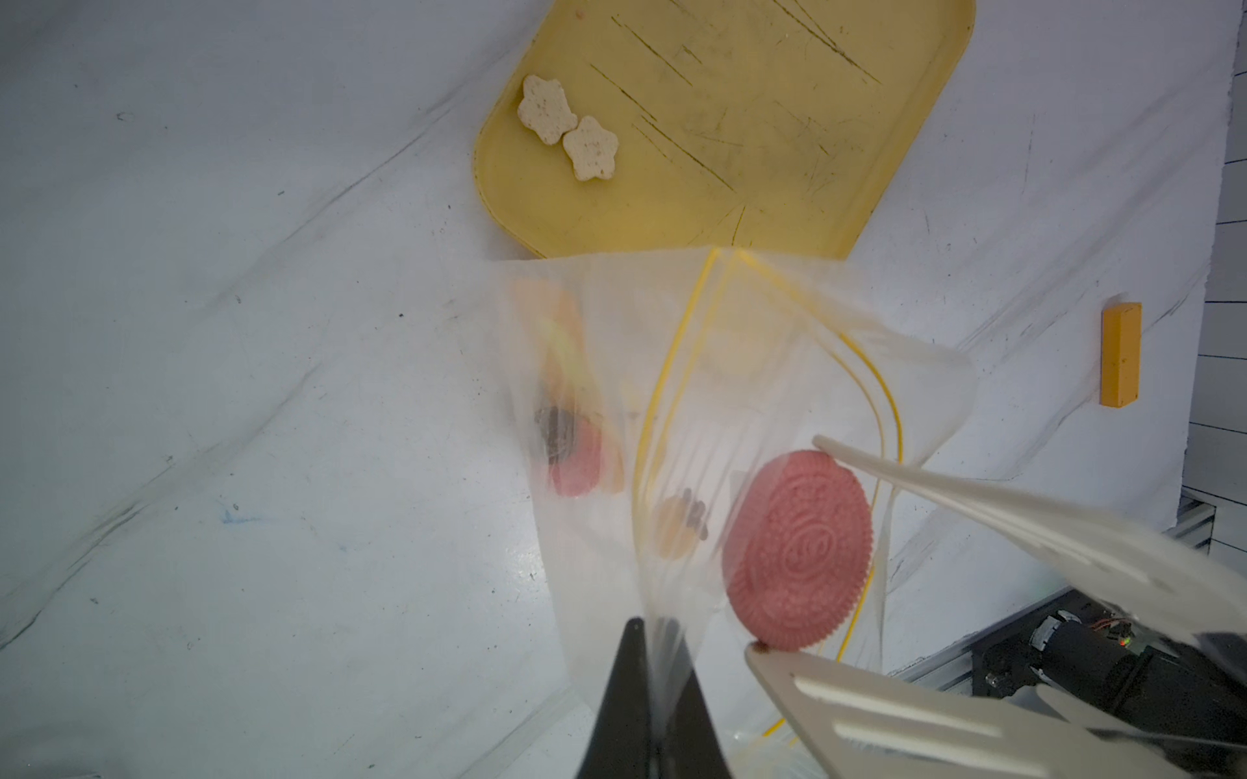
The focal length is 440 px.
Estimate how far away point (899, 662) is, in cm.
40.2
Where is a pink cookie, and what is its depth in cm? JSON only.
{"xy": [799, 542], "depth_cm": 10.1}
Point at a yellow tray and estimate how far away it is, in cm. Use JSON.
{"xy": [764, 104], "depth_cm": 26.9}
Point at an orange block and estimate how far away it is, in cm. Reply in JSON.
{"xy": [1123, 317], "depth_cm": 39.4}
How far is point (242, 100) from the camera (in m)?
0.194
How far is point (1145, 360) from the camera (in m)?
0.441
